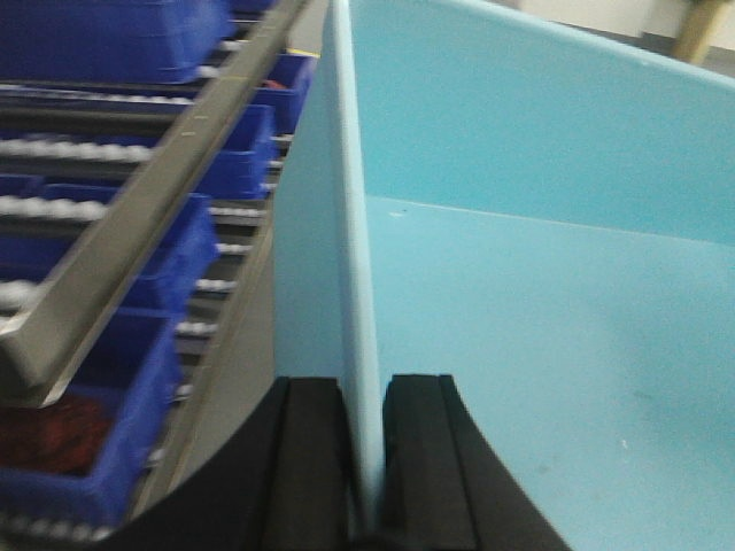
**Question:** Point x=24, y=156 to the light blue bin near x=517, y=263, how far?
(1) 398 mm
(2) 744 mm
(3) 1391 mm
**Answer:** 2

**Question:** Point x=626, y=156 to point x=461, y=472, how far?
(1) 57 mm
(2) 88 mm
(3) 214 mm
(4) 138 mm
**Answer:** 3

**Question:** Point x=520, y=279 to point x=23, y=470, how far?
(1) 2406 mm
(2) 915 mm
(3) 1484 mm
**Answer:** 2

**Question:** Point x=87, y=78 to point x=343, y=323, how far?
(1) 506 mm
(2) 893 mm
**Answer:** 2

